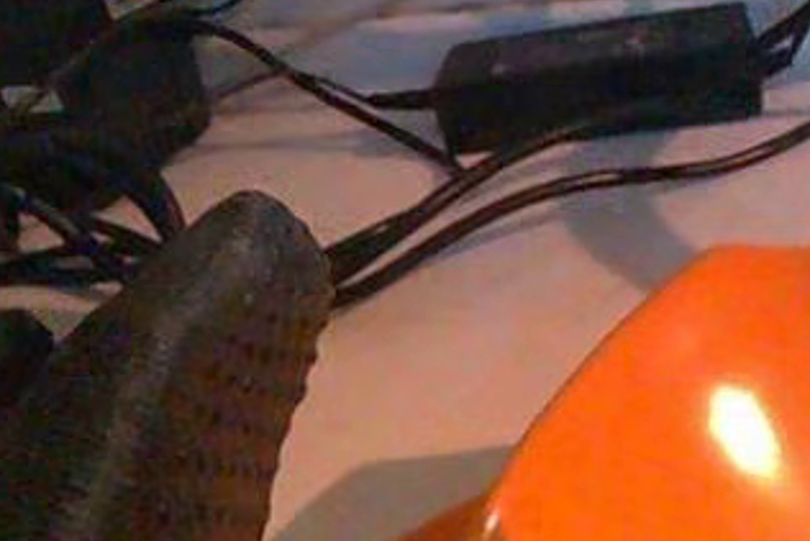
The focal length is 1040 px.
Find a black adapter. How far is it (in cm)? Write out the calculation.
Location: (680, 67)
Endpoints: (434, 101), (760, 57)
Span in pixels = sqrt((760 - 434)^2 + (101 - 57)^2) = 329 px
True span ≈ 13.0 cm
Distance = focal length * true span / span in pixels = 1040 * 13.0 / 329 = 41.1 cm
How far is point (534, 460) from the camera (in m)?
0.17
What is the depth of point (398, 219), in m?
0.36
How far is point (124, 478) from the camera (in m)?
0.06
